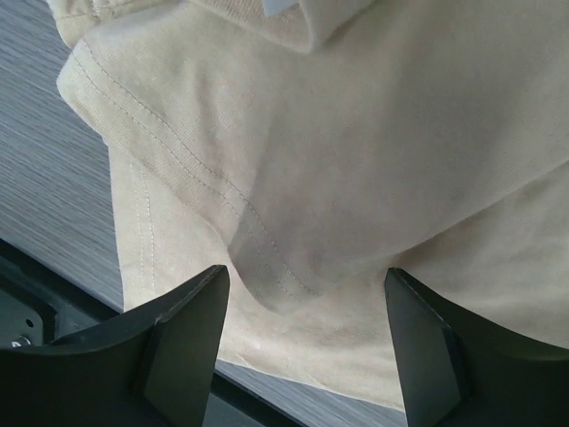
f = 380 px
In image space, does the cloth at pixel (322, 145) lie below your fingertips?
no
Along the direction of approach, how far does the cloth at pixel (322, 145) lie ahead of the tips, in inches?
1.2 in
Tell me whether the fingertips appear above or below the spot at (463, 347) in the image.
above
